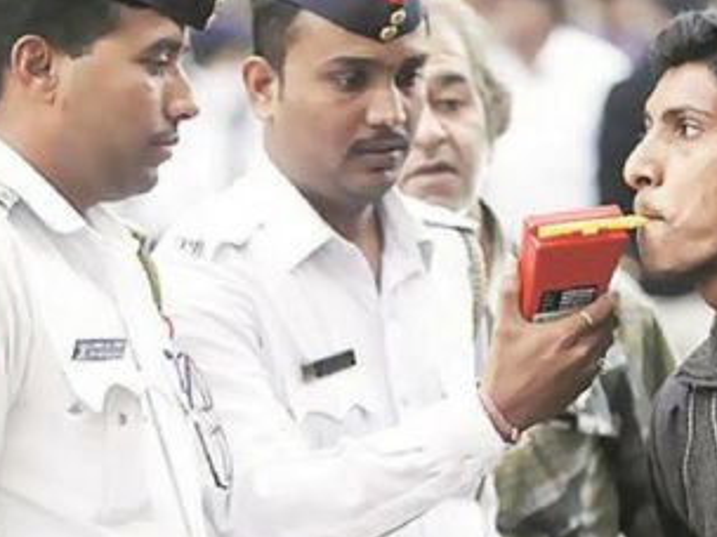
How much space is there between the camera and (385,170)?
9.97m

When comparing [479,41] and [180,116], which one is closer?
[180,116]

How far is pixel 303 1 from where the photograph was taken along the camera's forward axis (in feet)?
32.8

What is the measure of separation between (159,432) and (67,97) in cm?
53

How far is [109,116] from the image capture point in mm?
8727

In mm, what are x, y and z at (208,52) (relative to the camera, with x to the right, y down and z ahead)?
(-810, -1168, 30995)

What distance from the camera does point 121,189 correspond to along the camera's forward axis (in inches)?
347

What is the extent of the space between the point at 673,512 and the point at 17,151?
1.15 m

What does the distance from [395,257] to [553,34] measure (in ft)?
56.1

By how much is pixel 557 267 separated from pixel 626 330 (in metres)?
3.26

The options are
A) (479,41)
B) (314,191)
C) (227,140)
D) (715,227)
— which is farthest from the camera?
(227,140)

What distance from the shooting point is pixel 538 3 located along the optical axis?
26937 mm

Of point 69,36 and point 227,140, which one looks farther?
point 227,140

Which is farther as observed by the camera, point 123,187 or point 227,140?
point 227,140

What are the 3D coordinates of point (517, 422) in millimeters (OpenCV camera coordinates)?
(249, 241, 8927)

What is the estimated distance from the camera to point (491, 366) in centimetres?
887

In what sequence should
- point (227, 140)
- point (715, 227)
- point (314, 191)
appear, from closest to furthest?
point (715, 227), point (314, 191), point (227, 140)

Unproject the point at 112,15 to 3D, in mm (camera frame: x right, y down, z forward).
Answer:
(-376, -387, 8757)

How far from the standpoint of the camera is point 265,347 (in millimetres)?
9692

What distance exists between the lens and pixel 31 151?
8.70 m

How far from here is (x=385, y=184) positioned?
32.7 ft

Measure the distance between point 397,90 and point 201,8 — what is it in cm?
113

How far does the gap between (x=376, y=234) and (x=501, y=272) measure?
147 centimetres
